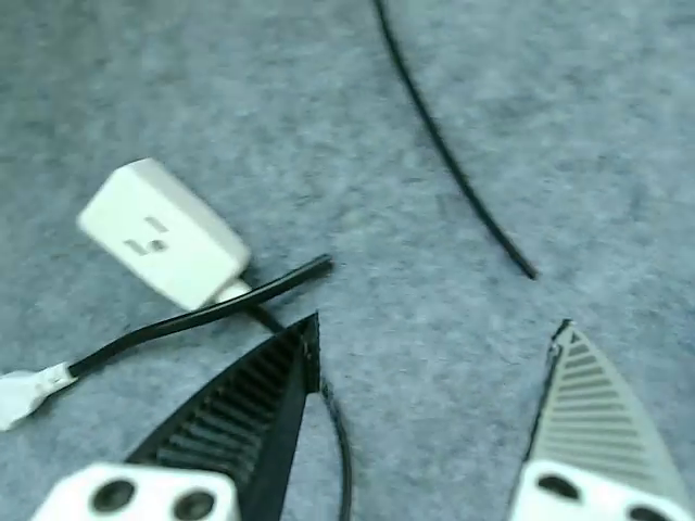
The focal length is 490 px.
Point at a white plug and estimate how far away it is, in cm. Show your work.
Location: (25, 390)
Opposite edges: (14, 371), (39, 405)
Span in the image = √((39 - 14)² + (405 - 371)²) = 42 px
Physical span ≈ 1.8 cm
Depth = focal length × physical span / span in the image = 490 × 1.8 / 42 = 21.0 cm
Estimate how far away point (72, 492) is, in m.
0.069
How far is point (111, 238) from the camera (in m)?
0.160
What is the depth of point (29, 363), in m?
0.208
